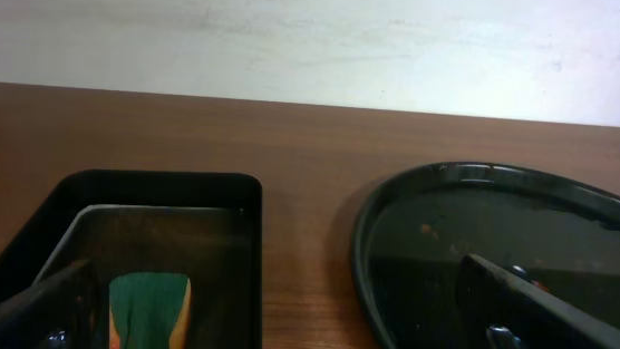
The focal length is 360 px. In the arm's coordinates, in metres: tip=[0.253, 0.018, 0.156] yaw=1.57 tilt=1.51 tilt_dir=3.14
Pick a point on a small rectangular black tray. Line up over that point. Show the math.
Small rectangular black tray: at (139, 221)
Spot straight below the gripper: below the image
Offset right in the image ≈ -0.127 m
Offset up in the image ≈ 0.201 m
Image right, in the arm's axes = (cos(yaw), sin(yaw)) = (cos(1.57), sin(1.57)) = (0.001, 1.000)
Image up, in the arm's axes = (-sin(yaw), cos(yaw)) = (-1.000, 0.001)
Move = offset right × image right + offset up × image up = -0.127 × (0.001, 1.000) + 0.201 × (-1.000, 0.001) = (-0.201, -0.127) m
New position = tip + move = (0.253, 0.018) + (-0.201, -0.127) = (0.052, -0.109) m
Distance to move = √((-0.201)² + (-0.127)²) = 0.238 m
Lined up to begin with (within 0.02 m)? 0.238 ≥ 0.02, so no
